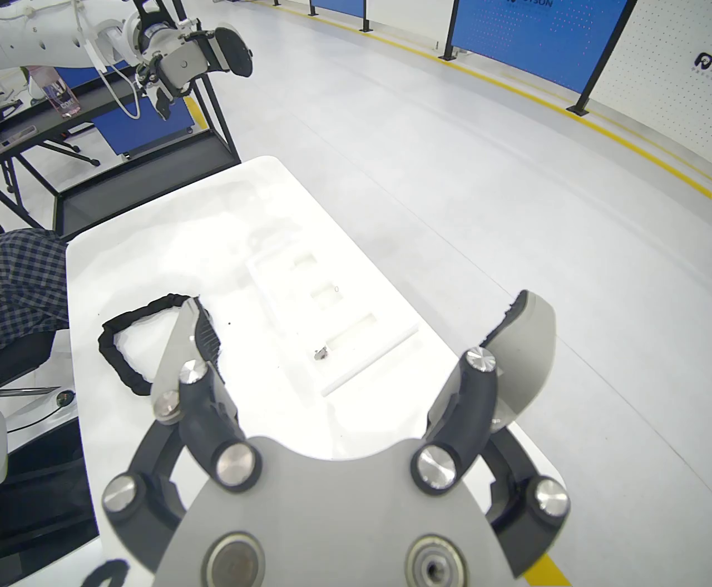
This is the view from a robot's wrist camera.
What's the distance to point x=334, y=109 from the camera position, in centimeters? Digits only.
209.7
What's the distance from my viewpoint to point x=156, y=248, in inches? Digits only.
23.9
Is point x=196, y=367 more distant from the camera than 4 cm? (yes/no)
Yes
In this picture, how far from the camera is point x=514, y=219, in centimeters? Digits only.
142.8
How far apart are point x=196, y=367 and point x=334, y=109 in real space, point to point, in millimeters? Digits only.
2457
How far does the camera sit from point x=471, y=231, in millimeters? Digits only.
1402
